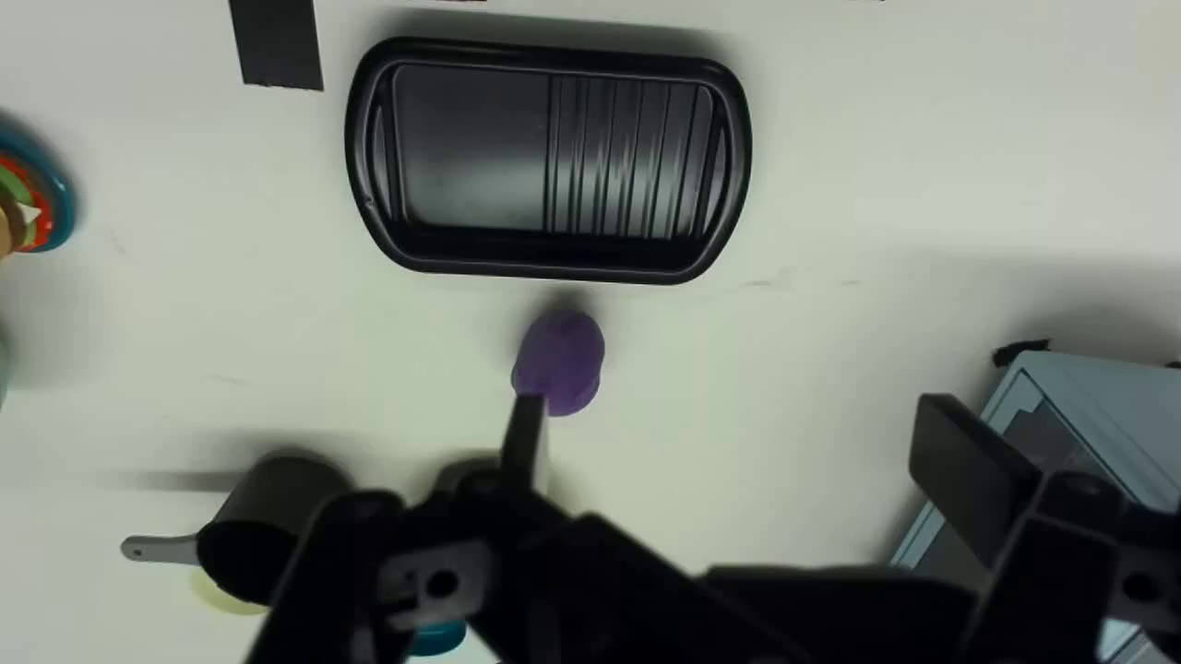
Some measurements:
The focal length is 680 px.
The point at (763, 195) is 0 inches above the tabletop.
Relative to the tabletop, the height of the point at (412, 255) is 1 inch.
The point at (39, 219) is 1 inch above the tabletop.
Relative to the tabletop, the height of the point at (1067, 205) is 0 inches.
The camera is 17 inches above the tabletop.
